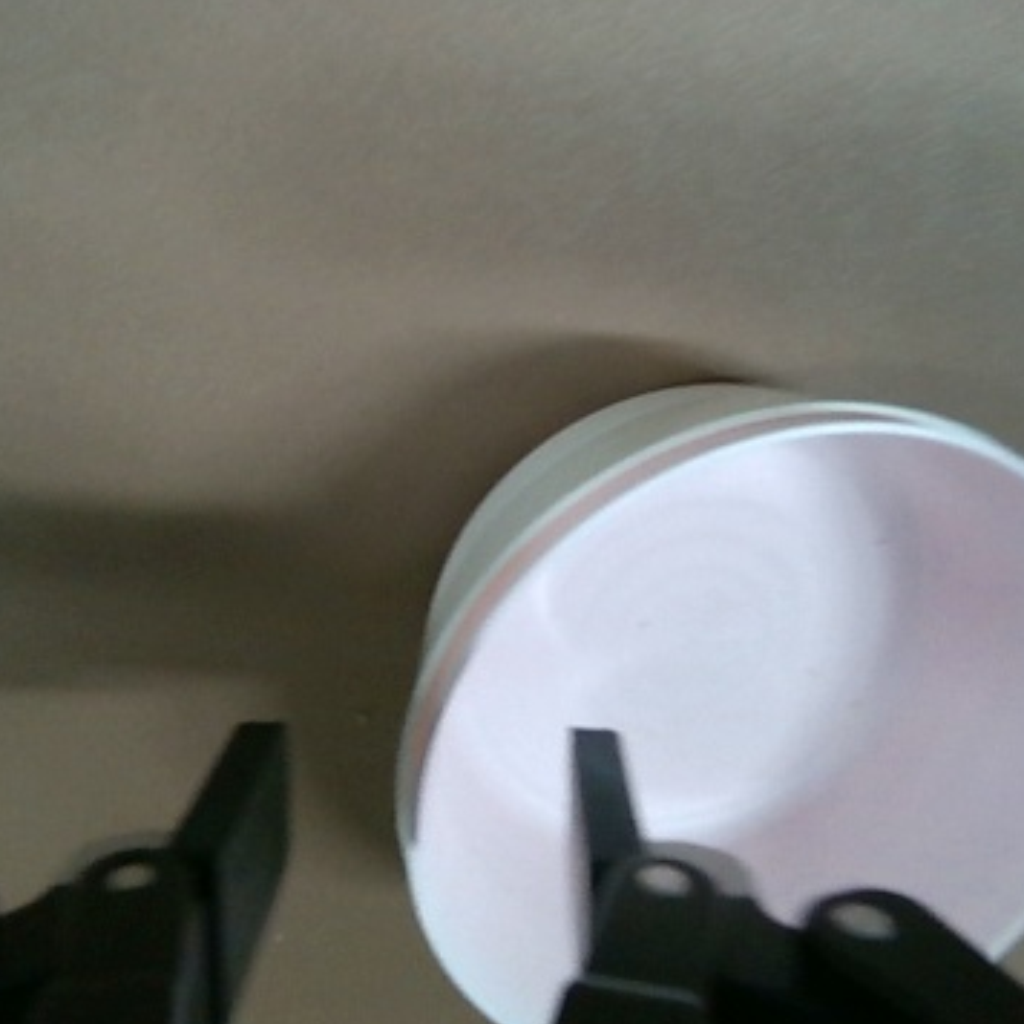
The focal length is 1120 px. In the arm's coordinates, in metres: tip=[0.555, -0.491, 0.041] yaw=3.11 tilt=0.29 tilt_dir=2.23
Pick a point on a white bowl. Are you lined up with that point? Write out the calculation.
White bowl: pixel (559, 481)
Going straight down, the gripper lands at: (425, 833)
Offset right in the image ≈ 0.023 m
Offset up in the image ≈ 0.049 m
Image right, in the arm's axes = (cos(yaw), sin(yaw)) = (cos(3.11), sin(3.11)) = (-1.000, 0.032)
Image up, in the arm's axes = (-sin(yaw), cos(yaw)) = (-0.032, -1.000)
Move = offset right × image right + offset up × image up = 0.023 × (-1.000, 0.032) + 0.049 × (-0.032, -1.000) = (-0.025, -0.048) m
New position = tip + move = (0.555, -0.491) + (-0.025, -0.048) = (0.530, -0.539) m
Distance to move = √((-0.025)² + (-0.048)²) = 0.054 m
Lined up (within 0.02 m)? 0.054 ≥ 0.02, so no
